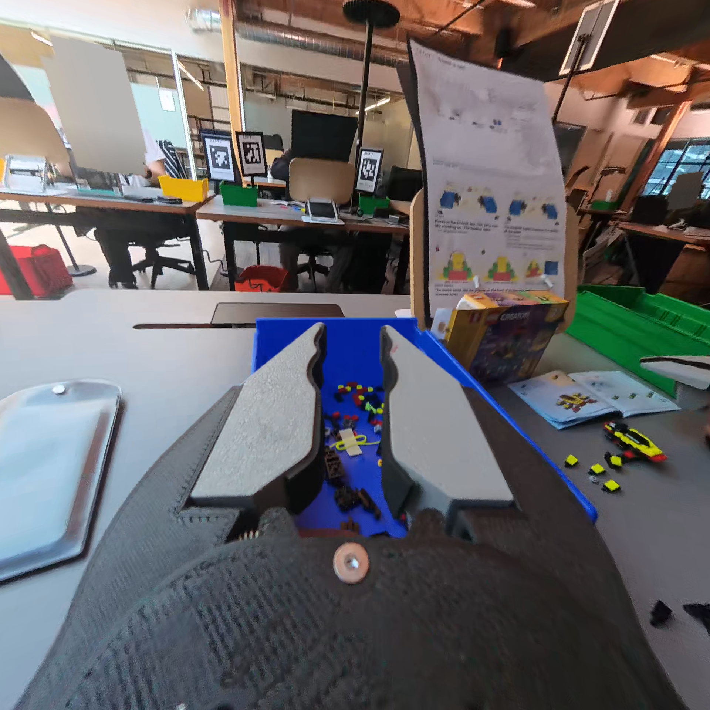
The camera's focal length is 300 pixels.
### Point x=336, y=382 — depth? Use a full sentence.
In this image, the depth of point x=336, y=382 is roughly 42.2 cm.

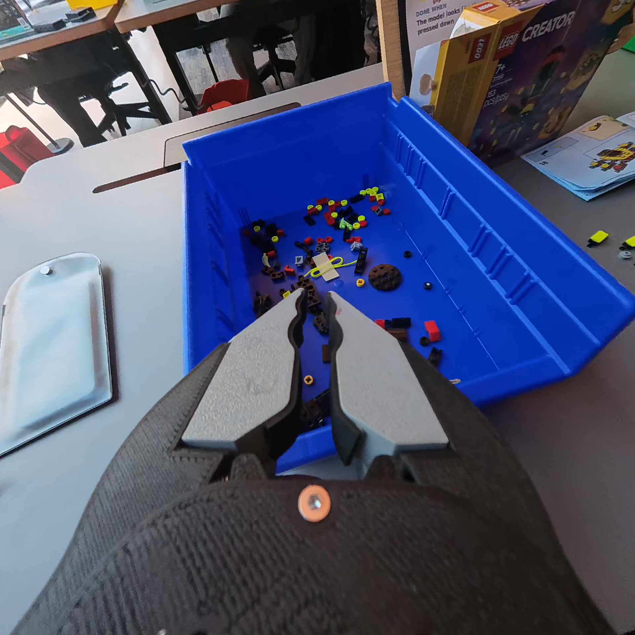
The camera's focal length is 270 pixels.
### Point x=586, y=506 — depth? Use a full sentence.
In this image, the depth of point x=586, y=506 is roughly 16.5 cm.

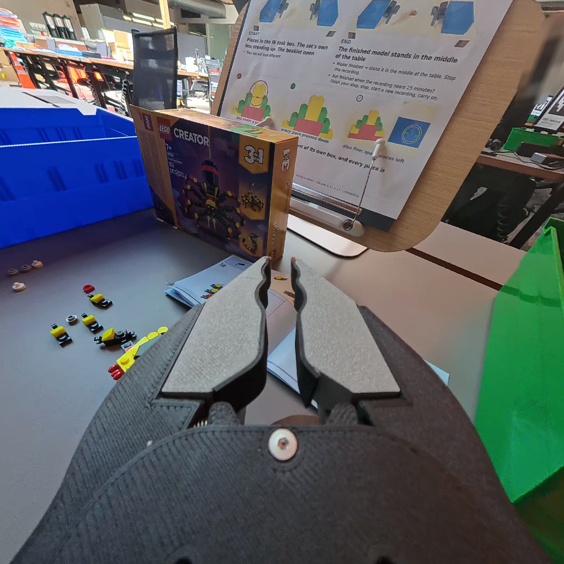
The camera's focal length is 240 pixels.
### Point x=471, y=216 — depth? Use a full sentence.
In this image, the depth of point x=471, y=216 is roughly 169.6 cm.

